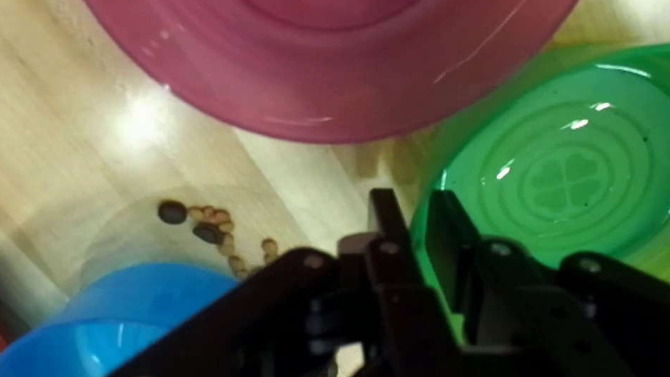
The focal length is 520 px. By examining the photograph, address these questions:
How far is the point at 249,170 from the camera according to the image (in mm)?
182

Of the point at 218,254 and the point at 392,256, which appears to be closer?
the point at 392,256

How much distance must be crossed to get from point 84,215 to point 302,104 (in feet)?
0.355

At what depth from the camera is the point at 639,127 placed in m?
0.170

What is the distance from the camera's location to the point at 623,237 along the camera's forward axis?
0.191 m

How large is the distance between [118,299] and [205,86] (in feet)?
0.276

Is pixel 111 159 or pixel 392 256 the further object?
pixel 111 159

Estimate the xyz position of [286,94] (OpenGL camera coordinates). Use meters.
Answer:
(-0.013, 0.025, -0.137)

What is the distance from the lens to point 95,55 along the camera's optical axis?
163mm

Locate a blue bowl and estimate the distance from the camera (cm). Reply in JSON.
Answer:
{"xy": [101, 347], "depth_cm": 22.4}

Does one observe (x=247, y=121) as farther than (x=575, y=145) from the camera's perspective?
No

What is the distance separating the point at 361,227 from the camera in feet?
0.631

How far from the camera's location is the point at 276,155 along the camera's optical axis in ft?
0.587

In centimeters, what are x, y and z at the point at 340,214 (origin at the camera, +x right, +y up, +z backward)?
(0.2, -0.9, -19.0)

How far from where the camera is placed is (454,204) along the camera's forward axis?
0.518 ft

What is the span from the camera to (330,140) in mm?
125

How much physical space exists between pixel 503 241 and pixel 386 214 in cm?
3.3

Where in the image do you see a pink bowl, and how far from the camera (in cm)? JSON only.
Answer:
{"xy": [327, 76], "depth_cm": 15.2}

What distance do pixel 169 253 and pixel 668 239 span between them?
18.4 cm
